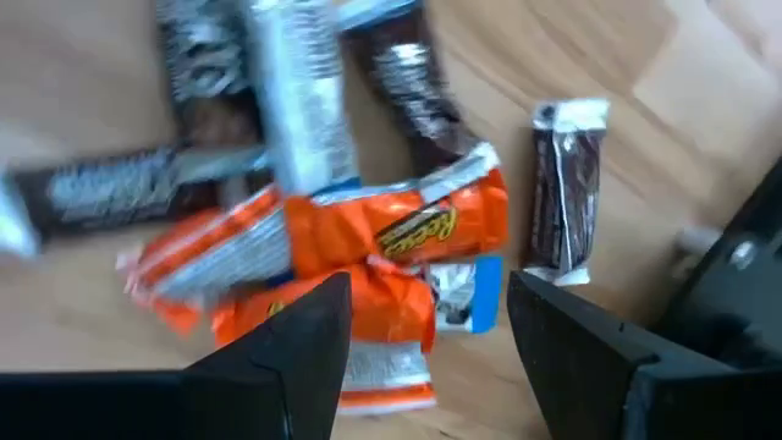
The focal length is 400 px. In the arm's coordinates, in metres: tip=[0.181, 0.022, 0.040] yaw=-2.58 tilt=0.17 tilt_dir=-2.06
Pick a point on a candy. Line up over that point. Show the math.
Candy: at (367, 245)
Where the gripper would land: (413, 243)
Error right in the picture ≈ -0.018 m
Error up in the picture ≈ 0.002 m
Picture right, in the arm's axes = (cos(yaw), sin(yaw)) = (cos(-2.58), sin(-2.58)) = (-0.846, -0.533)
Picture up, in the arm's axes = (-sin(yaw), cos(yaw)) = (0.533, -0.846)
Move = error right × picture right + error up × picture up = -0.018 × (-0.846, -0.533) + 0.002 × (0.533, -0.846) = (0.016, 0.008) m
Goal = tip + move = (0.181, 0.022) + (0.016, 0.008) = (0.197, 0.030) m
Distance to move = √(0.016² + 0.008²) = 0.018 m
Lined up to begin with (within 0.02 m)? 0.018 < 0.02, so yes
